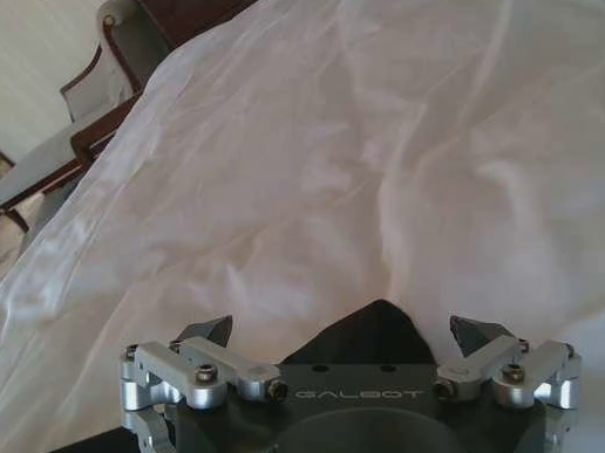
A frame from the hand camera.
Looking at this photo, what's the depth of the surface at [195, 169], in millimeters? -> Roughly 622 millimeters from the viewpoint.
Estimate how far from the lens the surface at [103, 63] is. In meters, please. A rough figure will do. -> I'd say 3.23 meters.
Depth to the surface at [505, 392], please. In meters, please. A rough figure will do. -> 0.12 meters or so.
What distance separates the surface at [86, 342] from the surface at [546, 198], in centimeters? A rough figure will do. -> Best guess: 41 centimeters.
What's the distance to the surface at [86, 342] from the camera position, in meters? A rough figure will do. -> The camera is 0.44 meters from the surface at [86, 342].
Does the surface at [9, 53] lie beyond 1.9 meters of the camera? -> yes
